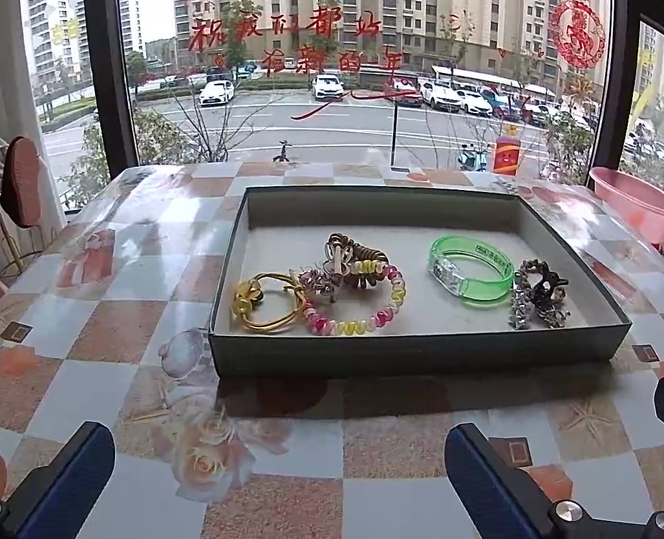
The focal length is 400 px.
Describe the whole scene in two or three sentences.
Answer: A shallow open box holding hair ties, a beaded band and a green translucent wristband sits on a table with a checkered, floral and seashell pattern. Behind it, large windows with red Chinese writing look out on a parking lot with cars and apartment buildings. Two dark gripper fingers show at the bottom of the view.
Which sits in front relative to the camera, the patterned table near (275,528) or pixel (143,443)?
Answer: The patterned table near (275,528)
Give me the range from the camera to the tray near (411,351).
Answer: 215 mm
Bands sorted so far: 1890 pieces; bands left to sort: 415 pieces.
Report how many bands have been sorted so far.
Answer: So far, 1890 pieces have been sorted.
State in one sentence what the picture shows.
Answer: The picture shows an open box of colorful bands and hair ties on a patterned table in front of a window overlooking parked cars.
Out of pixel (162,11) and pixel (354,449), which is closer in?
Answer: Pixel (354,449)
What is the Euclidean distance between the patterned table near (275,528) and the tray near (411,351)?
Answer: 117 mm
